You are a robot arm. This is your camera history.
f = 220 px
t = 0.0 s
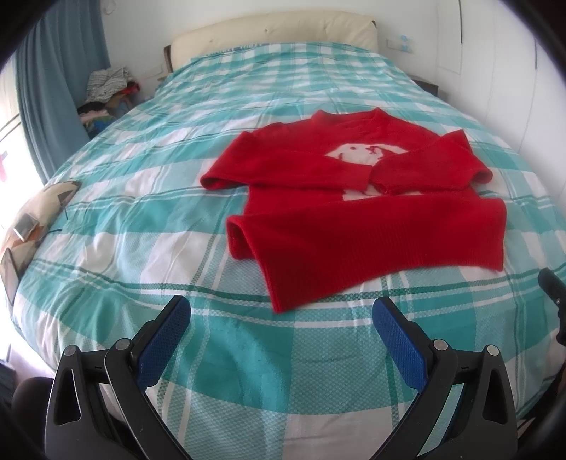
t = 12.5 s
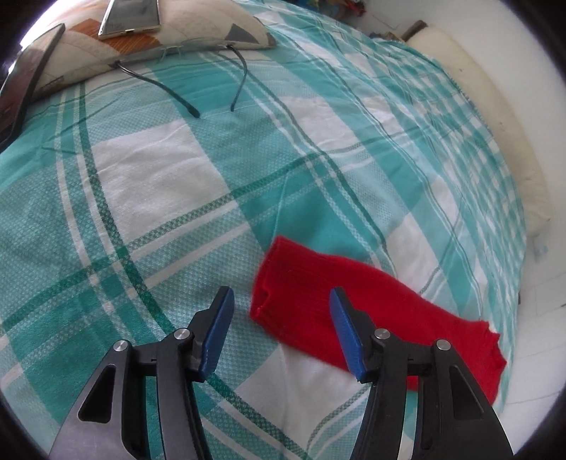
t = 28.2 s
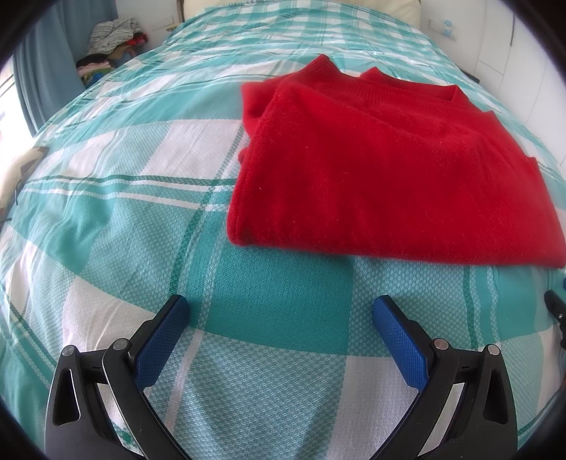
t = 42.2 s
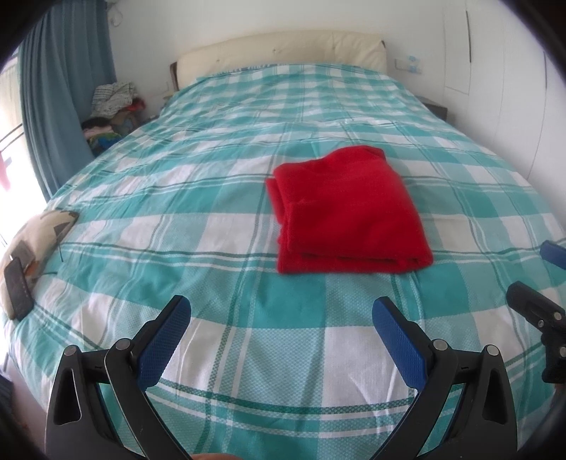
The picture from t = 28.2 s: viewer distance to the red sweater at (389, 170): 0.104 m
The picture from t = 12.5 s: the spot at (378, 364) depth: 0.061 m
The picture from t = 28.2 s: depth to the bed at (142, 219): 0.123 m
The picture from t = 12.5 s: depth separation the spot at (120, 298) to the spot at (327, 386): 0.033 m
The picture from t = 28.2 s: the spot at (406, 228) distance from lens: 0.094 m
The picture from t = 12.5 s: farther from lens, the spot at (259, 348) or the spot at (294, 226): the spot at (294, 226)
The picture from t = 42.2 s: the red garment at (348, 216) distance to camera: 0.243 m
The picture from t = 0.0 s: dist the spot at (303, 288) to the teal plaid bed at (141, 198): 0.310 m
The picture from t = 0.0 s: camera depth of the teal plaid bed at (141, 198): 0.313 m
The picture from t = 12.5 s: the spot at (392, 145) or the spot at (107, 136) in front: the spot at (107, 136)
